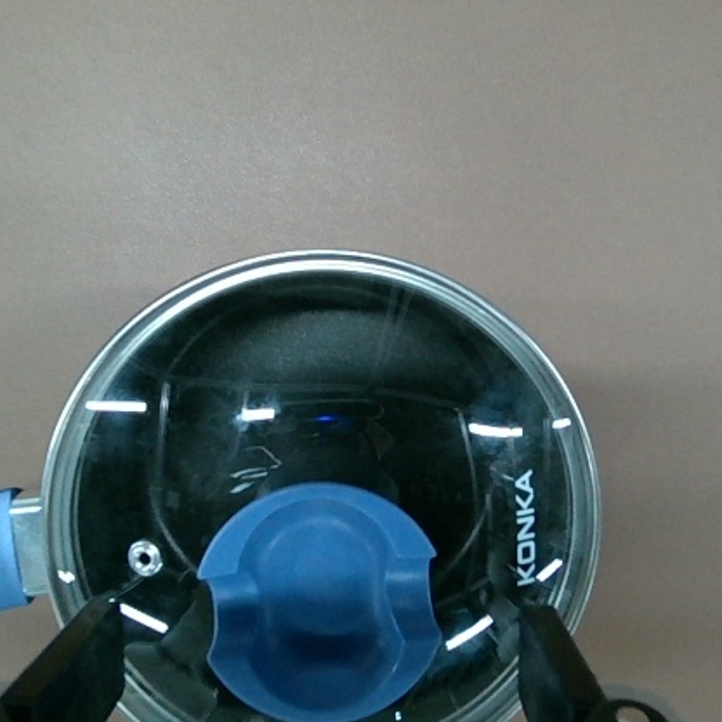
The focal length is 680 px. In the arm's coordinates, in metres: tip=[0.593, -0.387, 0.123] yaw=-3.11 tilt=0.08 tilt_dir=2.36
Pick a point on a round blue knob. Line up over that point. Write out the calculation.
Round blue knob: pixel (316, 573)
Where the gripper would land: (324, 615)
Offset right in the picture ≈ -0.002 m
Offset up in the picture ≈ 0.010 m
Picture right, in the arm's axes = (cos(yaw), sin(yaw)) = (cos(-3.11), sin(-3.11)) = (-1.000, -0.032)
Picture up, in the arm's axes = (-sin(yaw), cos(yaw)) = (0.032, -1.000)
Move = offset right * picture right + offset up * picture up = -0.002 * (-1.000, -0.032) + 0.010 * (0.032, -1.000) = (0.002, -0.010) m
New position = tip + move = (0.593, -0.387) + (0.002, -0.010) = (0.595, -0.397) m
Distance to move = sqrt(0.002^2 + (-0.010)^2) = 0.010 m
Lined up to begin with (within 0.02 m)? 0.010 < 0.02, so yes
